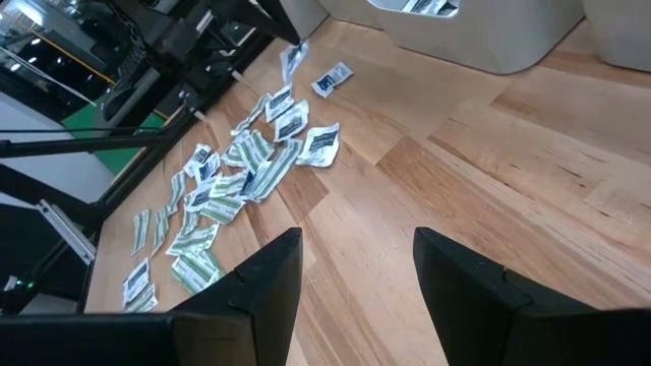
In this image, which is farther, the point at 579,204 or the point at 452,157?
the point at 452,157

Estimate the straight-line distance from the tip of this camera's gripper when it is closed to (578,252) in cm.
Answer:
12.9

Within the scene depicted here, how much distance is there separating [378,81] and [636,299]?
0.274 m

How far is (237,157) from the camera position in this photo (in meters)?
0.447

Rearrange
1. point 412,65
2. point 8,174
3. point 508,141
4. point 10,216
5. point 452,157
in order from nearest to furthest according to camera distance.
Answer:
1. point 508,141
2. point 452,157
3. point 412,65
4. point 8,174
5. point 10,216

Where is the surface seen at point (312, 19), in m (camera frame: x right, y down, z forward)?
(-0.029, -0.262, 0.525)

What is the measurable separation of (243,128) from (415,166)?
30.9 centimetres

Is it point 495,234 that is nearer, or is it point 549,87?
point 495,234

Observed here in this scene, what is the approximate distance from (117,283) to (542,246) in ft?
1.744

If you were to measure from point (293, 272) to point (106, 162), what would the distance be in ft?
11.904

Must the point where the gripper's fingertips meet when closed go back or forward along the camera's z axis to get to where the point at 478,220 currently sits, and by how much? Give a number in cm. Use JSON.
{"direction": "forward", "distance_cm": 9.6}

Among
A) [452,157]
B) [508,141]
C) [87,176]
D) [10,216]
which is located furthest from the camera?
[87,176]

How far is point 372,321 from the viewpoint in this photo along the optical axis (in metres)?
0.212

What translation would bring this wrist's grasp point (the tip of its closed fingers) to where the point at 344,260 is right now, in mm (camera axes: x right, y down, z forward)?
(0, 41, 142)

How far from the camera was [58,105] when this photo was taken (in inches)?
125.32

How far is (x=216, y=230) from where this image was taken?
0.386m

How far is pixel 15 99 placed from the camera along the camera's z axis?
9.834 ft

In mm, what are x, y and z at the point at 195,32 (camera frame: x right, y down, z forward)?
(-133, -149, 321)

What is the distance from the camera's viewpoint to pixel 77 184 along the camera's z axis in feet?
10.193

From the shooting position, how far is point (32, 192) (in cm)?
60.3

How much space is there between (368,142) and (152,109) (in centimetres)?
84.0

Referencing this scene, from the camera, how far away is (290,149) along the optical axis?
1.252 ft

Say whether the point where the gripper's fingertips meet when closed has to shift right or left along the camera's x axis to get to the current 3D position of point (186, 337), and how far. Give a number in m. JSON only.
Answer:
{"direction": "left", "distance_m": 0.027}

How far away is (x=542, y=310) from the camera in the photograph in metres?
0.056

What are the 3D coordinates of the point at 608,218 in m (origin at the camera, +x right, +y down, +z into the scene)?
(0.141, 0.018, 0.165)

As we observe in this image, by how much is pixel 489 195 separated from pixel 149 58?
1.988ft

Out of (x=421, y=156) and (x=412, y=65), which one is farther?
(x=412, y=65)
